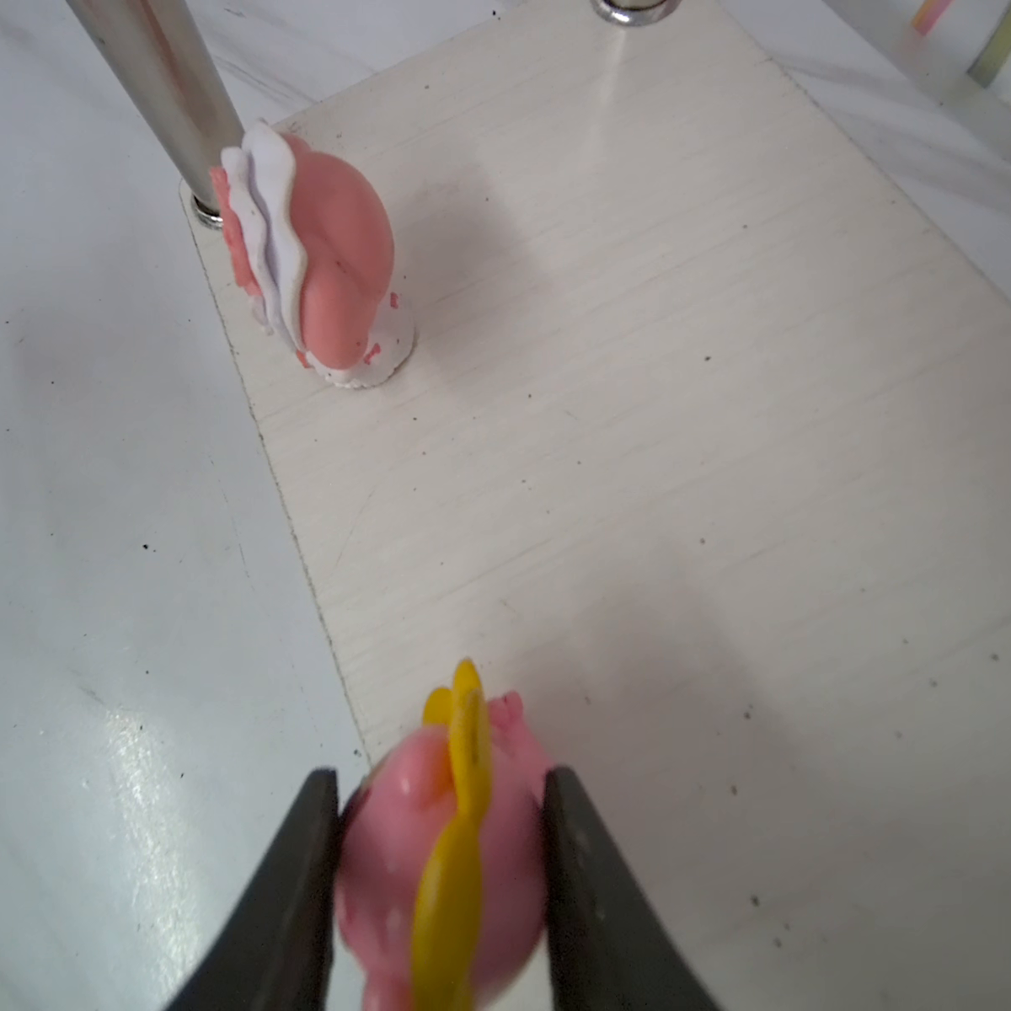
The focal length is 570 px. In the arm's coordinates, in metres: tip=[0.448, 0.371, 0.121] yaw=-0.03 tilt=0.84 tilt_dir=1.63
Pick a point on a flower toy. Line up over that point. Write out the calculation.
Flower toy: pixel (409, 842)
Spot straight below the gripper: (441, 806)
Gap right in the image ≈ -0.003 m
Gap up in the image ≈ -0.002 m
Image right, in the arm's axes = (cos(yaw), sin(yaw)) = (cos(-0.03), sin(-0.03)) = (1.000, -0.030)
Image up, in the arm's axes = (-sin(yaw), cos(yaw)) = (0.030, 1.000)
Move = gap right * image right + gap up * image up = -0.003 * (1.000, -0.030) + (-0.002) * (0.030, 1.000) = (-0.003, -0.002) m
New position = tip + move = (0.448, 0.371) + (-0.003, -0.002) = (0.445, 0.369) m
Length of the move = sqrt((-0.003)^2 + (-0.002)^2) = 0.004 m
Lined up to begin with (within 0.02 m)? 0.004 < 0.02, so yes
